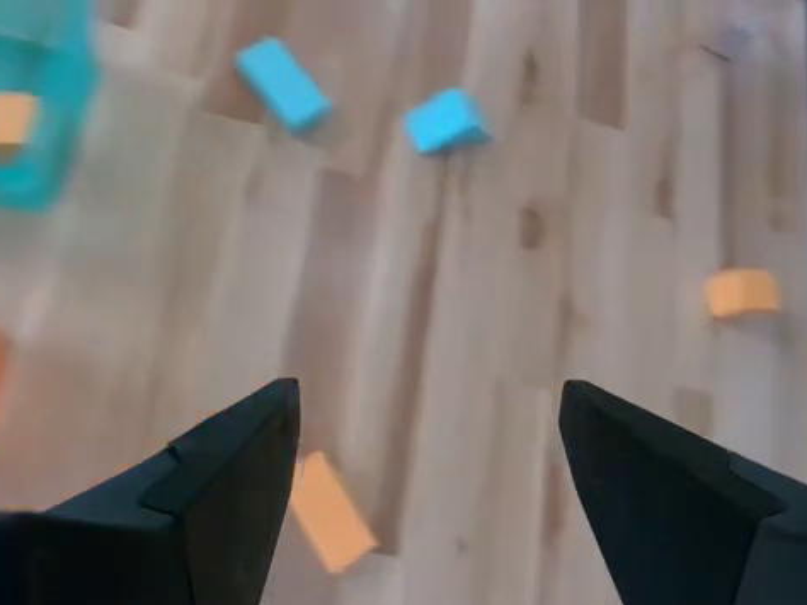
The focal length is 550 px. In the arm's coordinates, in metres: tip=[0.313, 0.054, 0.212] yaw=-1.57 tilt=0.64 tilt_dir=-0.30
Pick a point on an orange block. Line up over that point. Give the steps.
Orange block: at (336, 527)
Spot straight below the gripper: (328, 441)
Gap right in the image ≈ 0.004 m
Gap up in the image ≈ -0.046 m
Image right, in the arm's axes = (cos(yaw), sin(yaw)) = (cos(-1.57), sin(-1.57)) = (0.001, -1.000)
Image up, in the arm's axes = (-sin(yaw), cos(yaw)) = (1.000, 0.001)
Move = gap right × image right + gap up × image up = 0.004 × (0.001, -1.000) + (-0.046) × (1.000, 0.001) = (-0.046, -0.004) m
Goal = tip + move = (0.313, 0.054) + (-0.046, -0.004) = (0.267, 0.050) m
Length of the move = √((-0.046)² + (-0.004)²) = 0.046 m
Already lined up (within 0.02 m)? 0.046 ≥ 0.02, so no
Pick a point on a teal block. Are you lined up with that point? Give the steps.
Teal block: at (286, 87)
Spot straight below the gripper: (328, 441)
Gap right in the image ≈ -0.034 m
Gap up in the image ≈ 0.219 m
Image right, in the arm's axes = (cos(yaw), sin(yaw)) = (cos(-1.57), sin(-1.57)) = (0.001, -1.000)
Image up, in the arm's axes = (-sin(yaw), cos(yaw)) = (1.000, 0.001)
Move = gap right × image right + gap up × image up = -0.034 × (0.001, -1.000) + 0.219 × (1.000, 0.001) = (0.219, 0.034) m
Goal = tip + move = (0.313, 0.054) + (0.219, 0.034) = (0.532, 0.088) m
Length of the move = √(0.219² + 0.034²) = 0.222 m
Lined up (within 0.02 m)? 0.222 ≥ 0.02, so no
